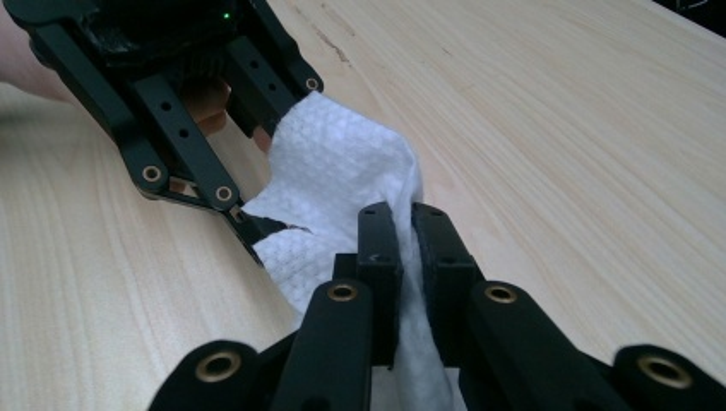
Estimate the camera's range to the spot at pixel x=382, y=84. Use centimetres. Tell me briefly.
Estimated at 27.5 centimeters.
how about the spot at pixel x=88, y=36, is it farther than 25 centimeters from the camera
no
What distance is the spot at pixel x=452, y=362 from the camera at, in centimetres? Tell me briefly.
Close to 7.5 centimeters.
